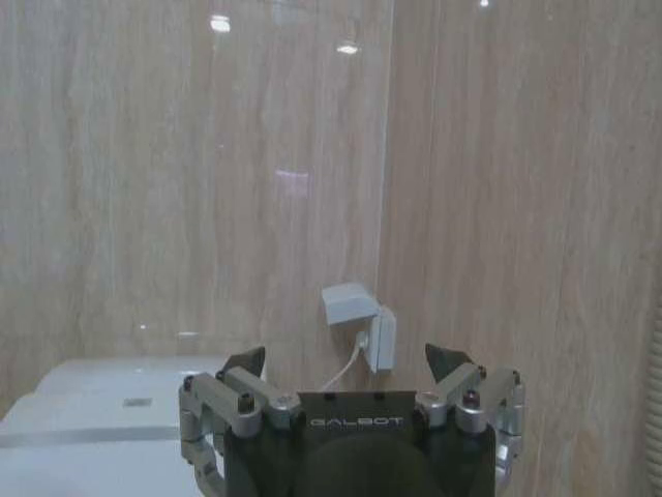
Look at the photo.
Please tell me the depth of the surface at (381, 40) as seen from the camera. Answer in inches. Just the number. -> 33.9
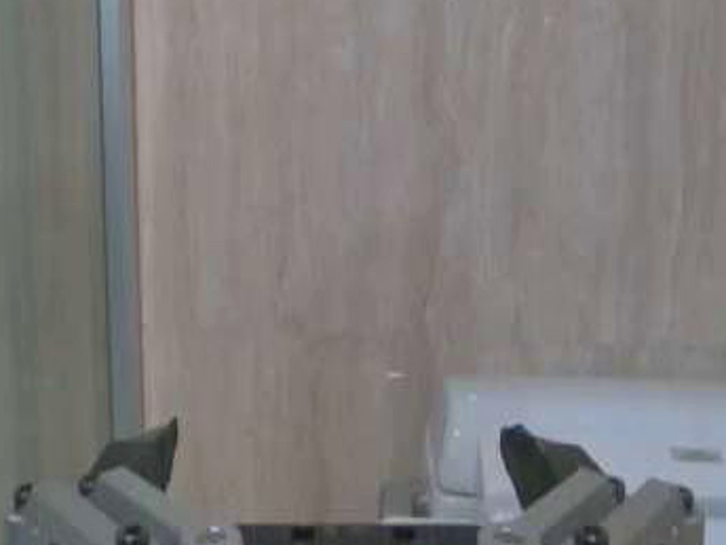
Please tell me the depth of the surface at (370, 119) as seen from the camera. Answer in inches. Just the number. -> 32.8
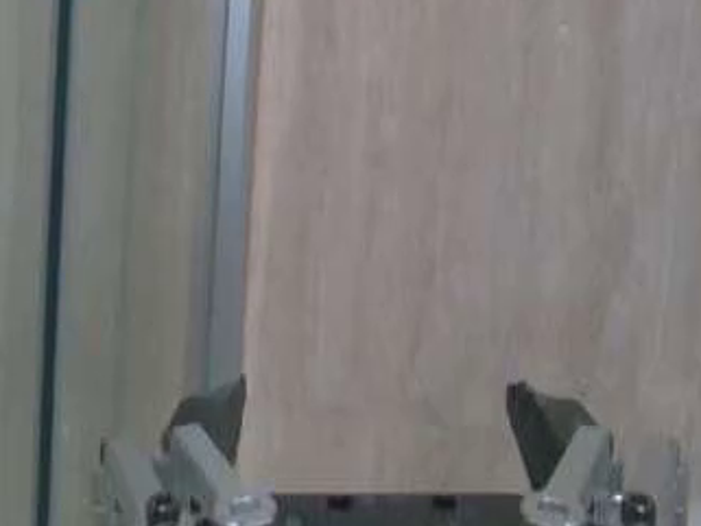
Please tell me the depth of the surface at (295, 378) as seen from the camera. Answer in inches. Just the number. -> 30.6
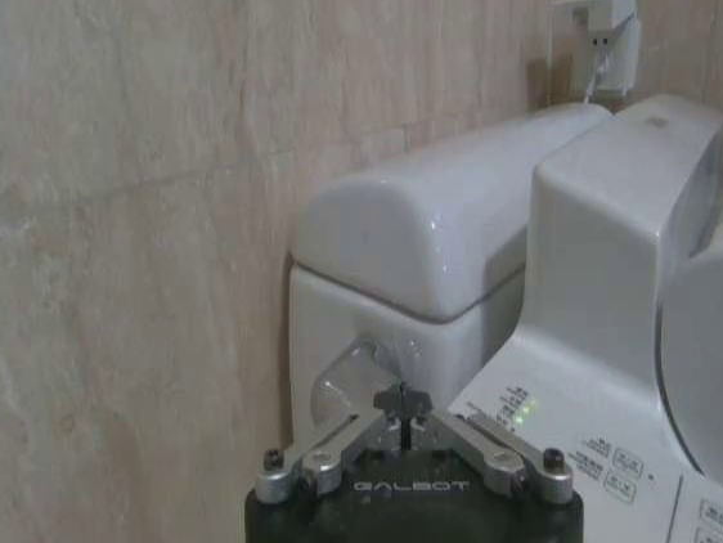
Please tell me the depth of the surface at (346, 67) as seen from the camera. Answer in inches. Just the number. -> 15.9
